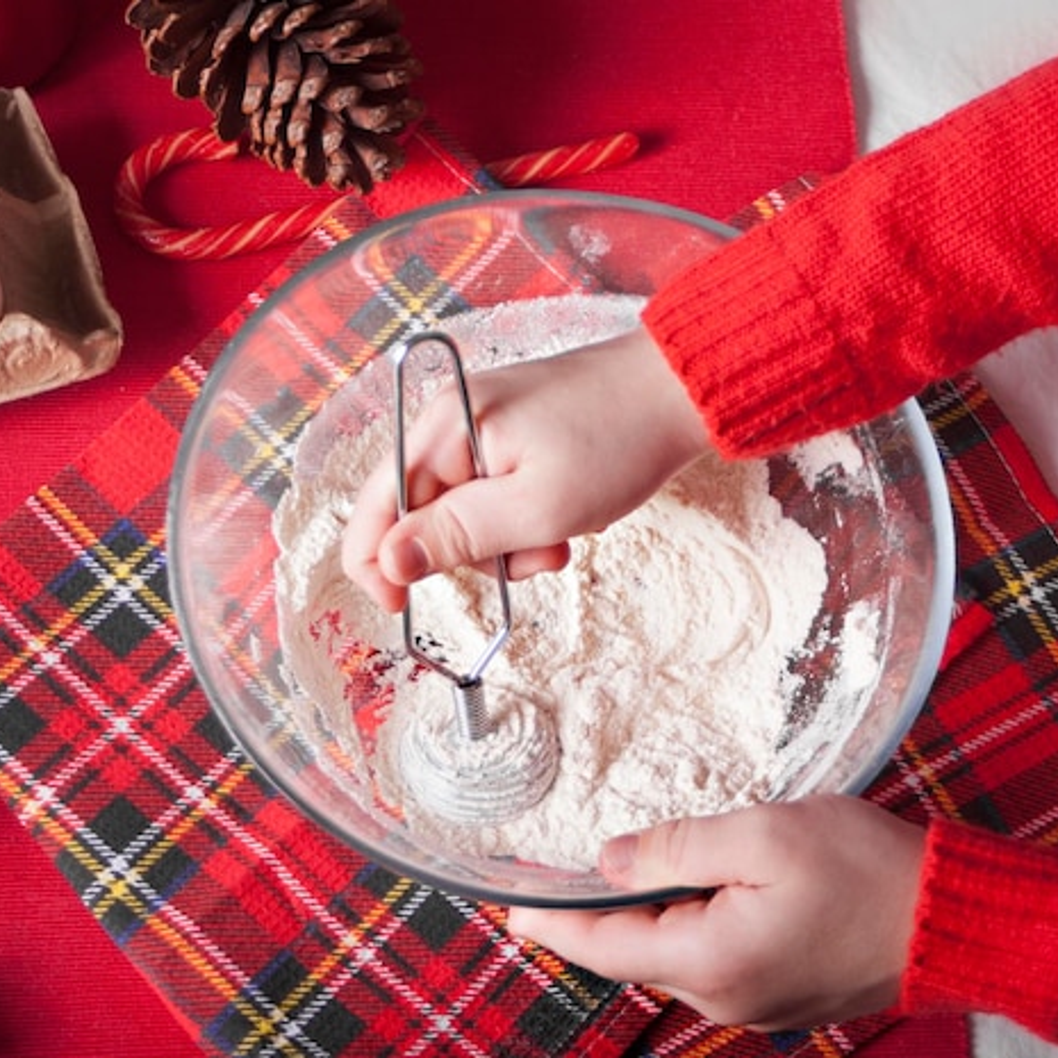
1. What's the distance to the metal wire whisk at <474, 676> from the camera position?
Roughly 58.6 cm.
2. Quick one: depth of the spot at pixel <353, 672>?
Roughly 62.4 cm.
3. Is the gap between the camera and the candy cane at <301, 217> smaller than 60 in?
Yep.
